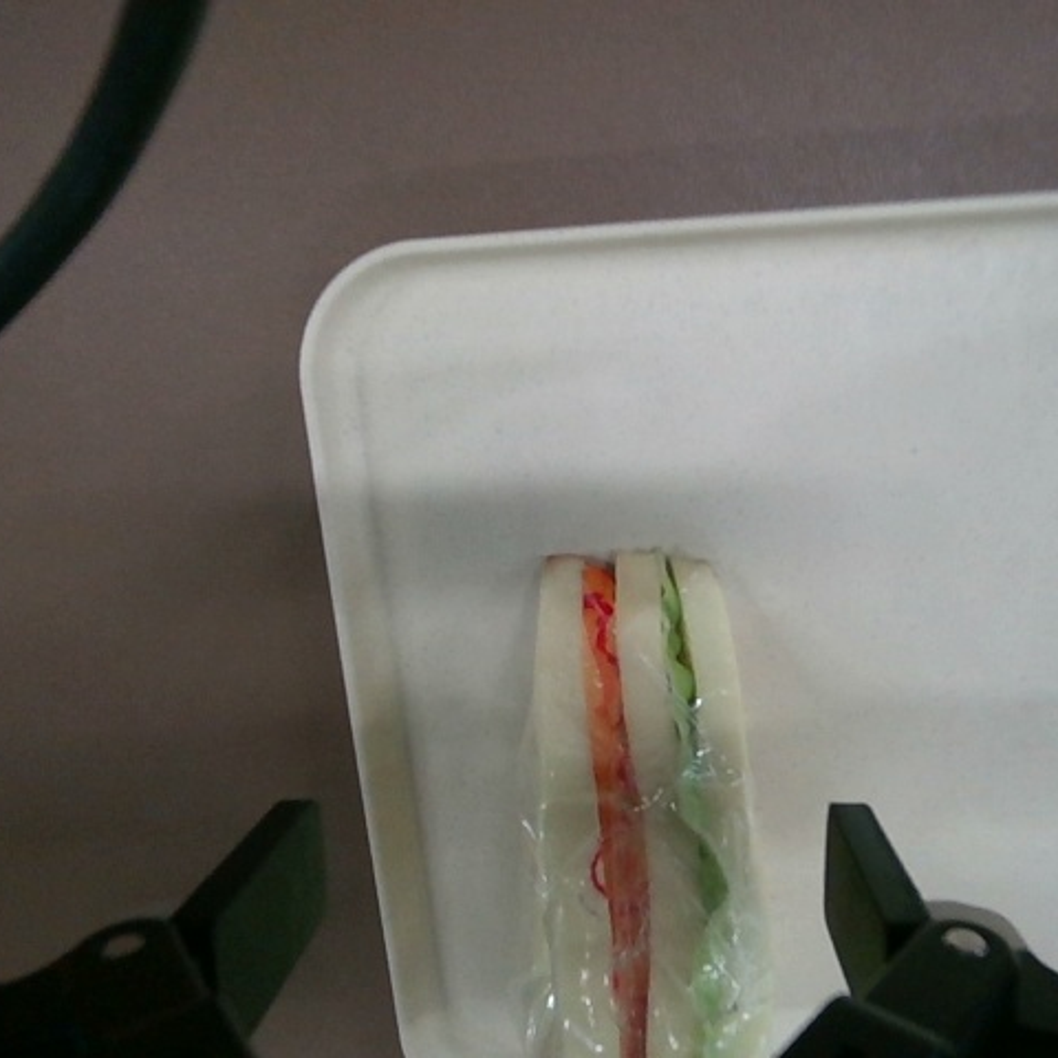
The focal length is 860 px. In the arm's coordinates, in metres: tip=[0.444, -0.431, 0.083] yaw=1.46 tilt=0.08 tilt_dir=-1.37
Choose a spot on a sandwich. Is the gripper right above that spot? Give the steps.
Sandwich: pixel (635, 794)
Going straight down, the gripper lands at: (607, 724)
Gap right in the image ≈ 0.007 m
Gap up in the image ≈ -0.013 m
Image right, in the arm's axes = (cos(yaw), sin(yaw)) = (cos(1.46), sin(1.46)) = (0.111, 0.994)
Image up, in the arm's axes = (-sin(yaw), cos(yaw)) = (-0.994, 0.111)
Move = gap right × image right + gap up × image up = 0.007 × (0.111, 0.994) + (-0.013) × (-0.994, 0.111) = (0.014, 0.006) m
Target = tip + move = (0.444, -0.431) + (0.014, 0.006) = (0.458, -0.425) m
Distance to move = √(0.014² + 0.006²) = 0.015 m
Lined up (within 0.02 m)? 0.015 < 0.02, so yes
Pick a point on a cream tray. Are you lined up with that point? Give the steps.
Cream tray: pixel (992, 441)
Going straight down, the gripper lands at: (607, 724)
Gap right in the image ≈ 0.097 m
Gap up in the image ≈ 0.065 m
Image right, in the arm's axes = (cos(yaw), sin(yaw)) = (cos(1.46), sin(1.46)) = (0.111, 0.994)
Image up, in the arm's axes = (-sin(yaw), cos(yaw)) = (-0.994, 0.111)
Move = gap right × image right + gap up × image up = 0.097 × (0.111, 0.994) + 0.065 × (-0.994, 0.111) = (-0.054, 0.104) m
Target = tip + move = (0.444, -0.431) + (-0.054, 0.104) = (0.390, -0.327) m
Distance to move = √((-0.054)² + 0.104²) = 0.117 m
Lined up (within 0.02 m)? 0.117 ≥ 0.02, so no
